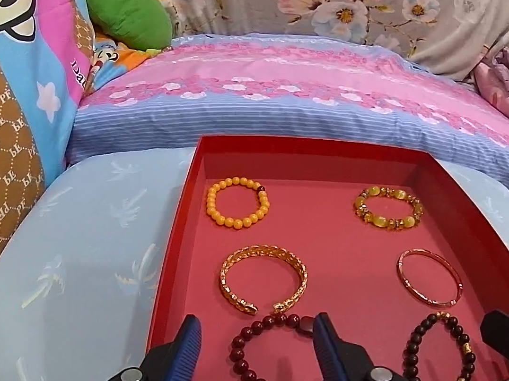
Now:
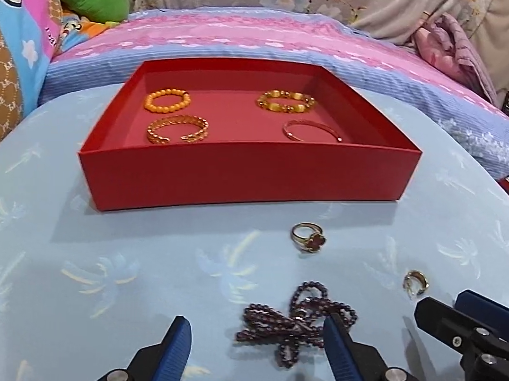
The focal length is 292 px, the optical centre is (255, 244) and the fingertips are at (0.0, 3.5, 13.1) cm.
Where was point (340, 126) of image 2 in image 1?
[455, 255]
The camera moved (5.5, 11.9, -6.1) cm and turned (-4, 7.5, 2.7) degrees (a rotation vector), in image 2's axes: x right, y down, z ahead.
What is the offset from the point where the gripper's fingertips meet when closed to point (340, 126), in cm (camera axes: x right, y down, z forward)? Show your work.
Match in image 1: (455, 255)
Lens distortion: too large to triangulate
Depth ≈ 30.4 cm
Right of the camera ≈ 9.7 cm
Down from the camera ≈ -13.4 cm
Offset = (right, down, depth) - fingertips = (9.7, -13.4, 30.4) - (0.0, 3.5, 13.1) = (9.7, -16.9, 17.3) cm
Between the fingers? no
